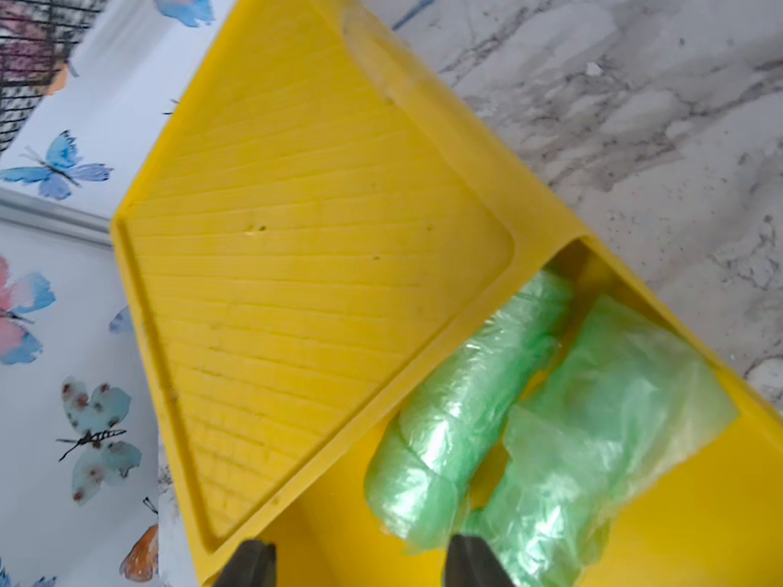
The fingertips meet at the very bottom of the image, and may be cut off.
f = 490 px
the 3d offset from hand to the crinkly green plastic trash-bag roll at (x=632, y=402) in hand frame
=> 7.7 cm right / 0.3 cm up / 4.5 cm forward
